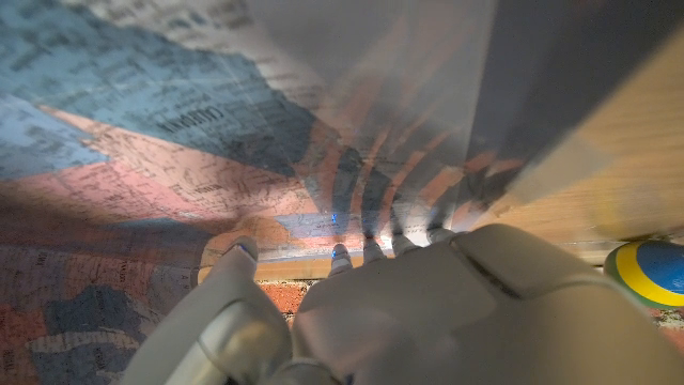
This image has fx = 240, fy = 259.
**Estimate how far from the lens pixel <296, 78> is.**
The camera is 1.6 in from pixel <296, 78>.

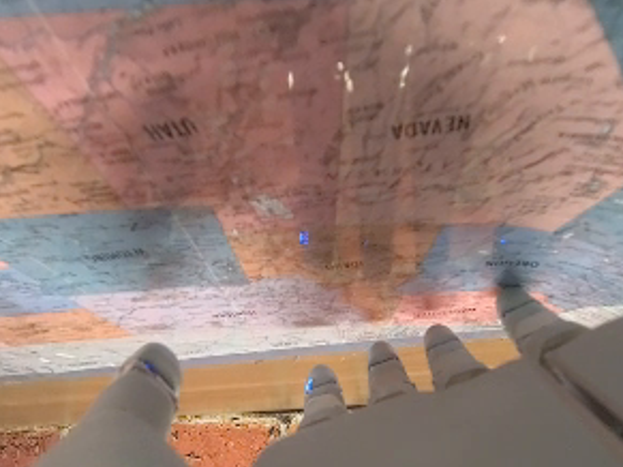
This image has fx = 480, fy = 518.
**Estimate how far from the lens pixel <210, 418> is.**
The camera is 21.9 in from pixel <210, 418>.

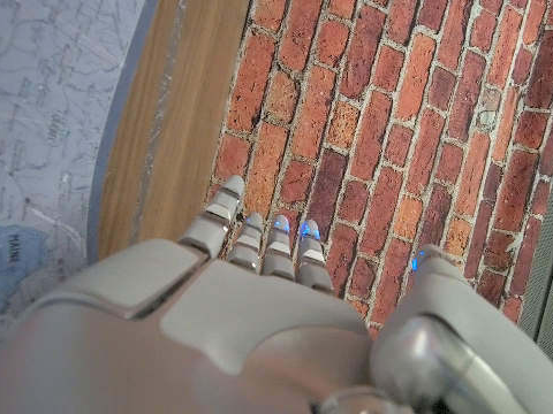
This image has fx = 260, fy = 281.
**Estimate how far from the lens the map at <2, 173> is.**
The camera is 5.5 in from the map at <2, 173>.

